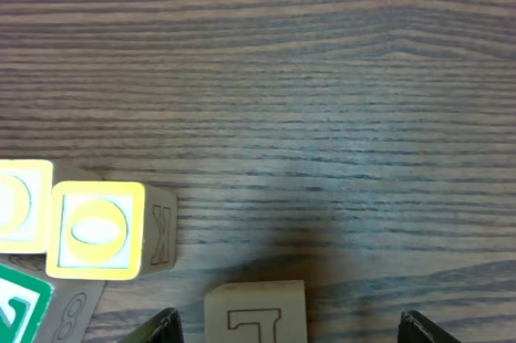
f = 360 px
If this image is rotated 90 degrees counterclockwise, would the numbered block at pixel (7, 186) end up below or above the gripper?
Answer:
below
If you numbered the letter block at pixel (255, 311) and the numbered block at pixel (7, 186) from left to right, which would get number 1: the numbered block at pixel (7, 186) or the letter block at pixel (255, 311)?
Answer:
the numbered block
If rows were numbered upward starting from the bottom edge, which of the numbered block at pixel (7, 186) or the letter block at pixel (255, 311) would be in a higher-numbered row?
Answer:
the numbered block
